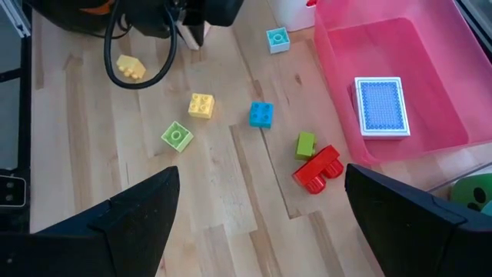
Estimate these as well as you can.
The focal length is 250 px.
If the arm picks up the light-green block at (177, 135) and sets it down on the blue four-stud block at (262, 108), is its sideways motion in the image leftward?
No.
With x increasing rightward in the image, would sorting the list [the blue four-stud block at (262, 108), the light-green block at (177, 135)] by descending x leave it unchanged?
Yes.
